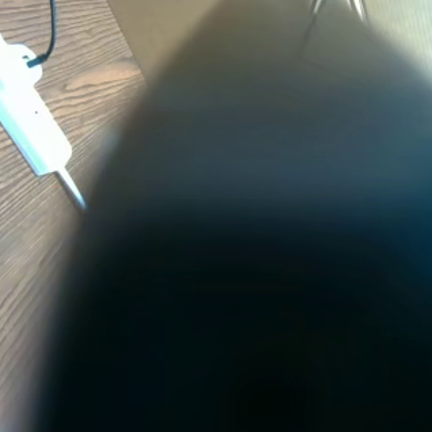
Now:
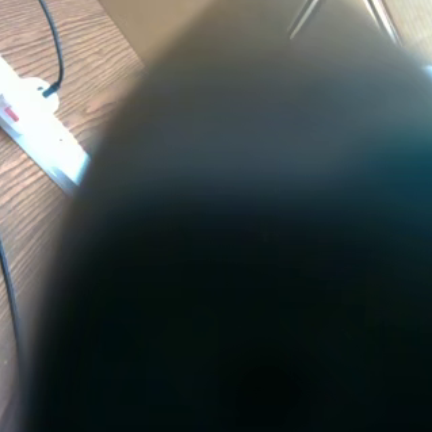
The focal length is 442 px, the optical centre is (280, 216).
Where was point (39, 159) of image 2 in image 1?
[11, 127]
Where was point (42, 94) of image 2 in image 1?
[27, 63]
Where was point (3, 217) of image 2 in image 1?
out of view
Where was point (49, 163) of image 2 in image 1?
[20, 133]
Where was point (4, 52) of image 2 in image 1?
out of view
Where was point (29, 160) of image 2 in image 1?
out of view
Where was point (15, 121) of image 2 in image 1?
out of view
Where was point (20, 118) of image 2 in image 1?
out of view
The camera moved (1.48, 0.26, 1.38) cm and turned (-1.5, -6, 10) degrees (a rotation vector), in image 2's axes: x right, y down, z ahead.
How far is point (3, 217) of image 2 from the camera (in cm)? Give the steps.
In image 1: out of view, so can't triangulate
Depth ≈ 47.8 cm
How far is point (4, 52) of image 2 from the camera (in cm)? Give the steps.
In image 1: out of view, so can't triangulate
Depth ≈ 57.1 cm
